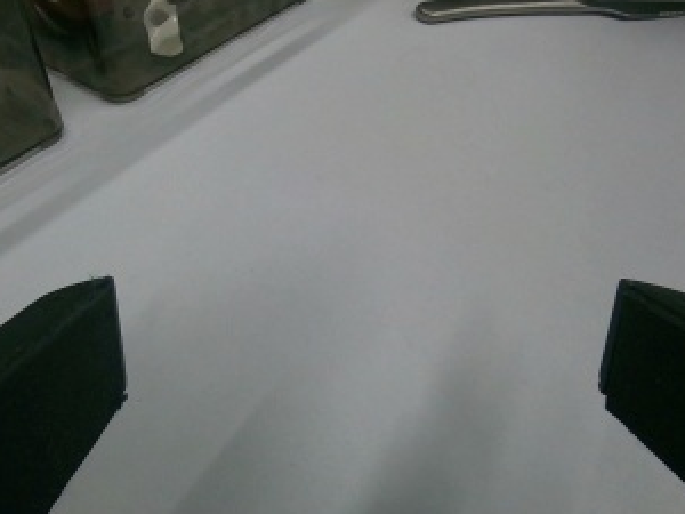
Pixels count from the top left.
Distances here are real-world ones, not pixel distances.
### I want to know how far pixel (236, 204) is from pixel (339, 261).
about 4.4 centimetres

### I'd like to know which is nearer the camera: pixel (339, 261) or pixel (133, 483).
pixel (133, 483)

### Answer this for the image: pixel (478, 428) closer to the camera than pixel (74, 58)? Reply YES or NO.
YES

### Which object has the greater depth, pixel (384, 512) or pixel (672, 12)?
pixel (672, 12)

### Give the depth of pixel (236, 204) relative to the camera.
about 17.8 centimetres

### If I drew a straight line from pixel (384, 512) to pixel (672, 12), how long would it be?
about 36.7 centimetres

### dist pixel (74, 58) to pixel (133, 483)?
about 17.2 centimetres

